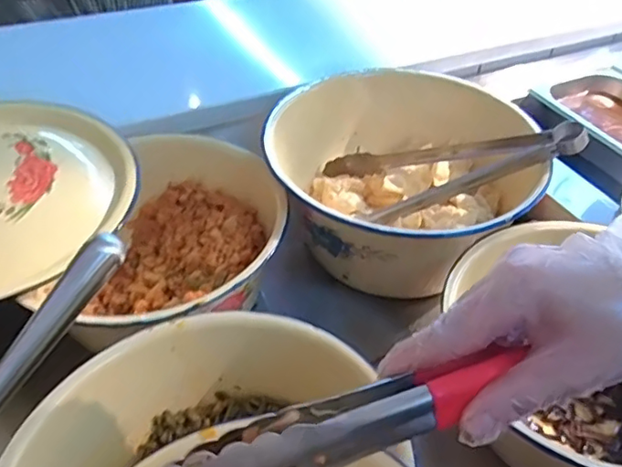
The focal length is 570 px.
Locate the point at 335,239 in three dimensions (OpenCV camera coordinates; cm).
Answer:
(2.5, 0.6, 54.2)

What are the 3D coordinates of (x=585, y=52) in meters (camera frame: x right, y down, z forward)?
(0.437, -0.289, 0.861)

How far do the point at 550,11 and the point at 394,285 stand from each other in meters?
0.835

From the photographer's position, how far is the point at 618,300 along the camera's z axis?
0.227 meters

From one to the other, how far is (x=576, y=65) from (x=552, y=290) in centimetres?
73.6

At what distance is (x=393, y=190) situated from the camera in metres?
0.627

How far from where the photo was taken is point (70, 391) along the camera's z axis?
0.410 meters

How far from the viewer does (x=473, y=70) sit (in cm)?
80.4

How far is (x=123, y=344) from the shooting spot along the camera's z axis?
0.434 m

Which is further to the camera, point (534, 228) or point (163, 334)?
point (534, 228)

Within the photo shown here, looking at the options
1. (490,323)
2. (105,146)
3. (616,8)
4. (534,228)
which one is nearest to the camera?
(490,323)

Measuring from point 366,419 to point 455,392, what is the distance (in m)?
0.041

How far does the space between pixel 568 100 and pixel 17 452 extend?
31.51 inches

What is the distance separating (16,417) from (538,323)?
528 millimetres

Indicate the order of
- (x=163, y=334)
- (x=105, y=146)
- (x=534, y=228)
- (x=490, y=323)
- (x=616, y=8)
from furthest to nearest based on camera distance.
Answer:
1. (x=616, y=8)
2. (x=105, y=146)
3. (x=534, y=228)
4. (x=163, y=334)
5. (x=490, y=323)

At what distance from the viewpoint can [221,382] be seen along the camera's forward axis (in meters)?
0.474

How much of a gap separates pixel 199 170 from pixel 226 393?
0.842 ft

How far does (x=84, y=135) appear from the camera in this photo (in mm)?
583

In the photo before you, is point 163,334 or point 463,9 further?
point 463,9

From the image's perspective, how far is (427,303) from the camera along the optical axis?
59.7cm

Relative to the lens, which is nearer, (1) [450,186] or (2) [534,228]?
(2) [534,228]

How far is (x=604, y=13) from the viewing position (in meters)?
1.112

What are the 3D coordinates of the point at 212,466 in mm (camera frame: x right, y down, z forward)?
(-39, 94, 239)
